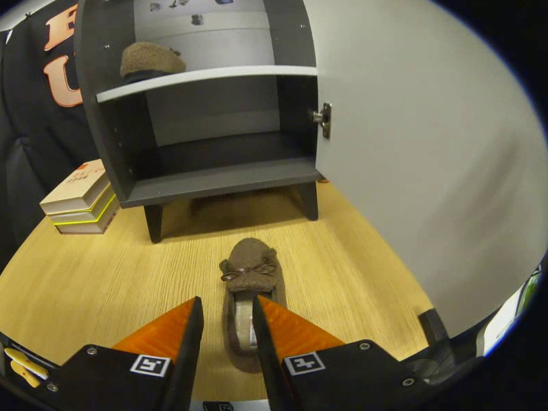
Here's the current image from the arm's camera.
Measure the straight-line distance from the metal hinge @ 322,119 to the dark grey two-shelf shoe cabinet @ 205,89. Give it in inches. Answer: Approx. 12.9 inches.
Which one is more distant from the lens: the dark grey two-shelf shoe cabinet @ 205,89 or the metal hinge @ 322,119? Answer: The dark grey two-shelf shoe cabinet.
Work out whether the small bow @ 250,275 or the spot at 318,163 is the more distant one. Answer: The spot at 318,163.
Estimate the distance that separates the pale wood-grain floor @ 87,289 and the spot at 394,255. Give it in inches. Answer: Approx. 22.1 inches.
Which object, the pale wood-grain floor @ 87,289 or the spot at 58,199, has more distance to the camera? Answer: The spot at 58,199.
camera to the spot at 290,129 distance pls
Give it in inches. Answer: Approx. 19.6 inches.
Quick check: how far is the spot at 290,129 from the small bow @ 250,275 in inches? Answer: Approx. 15.3 inches.
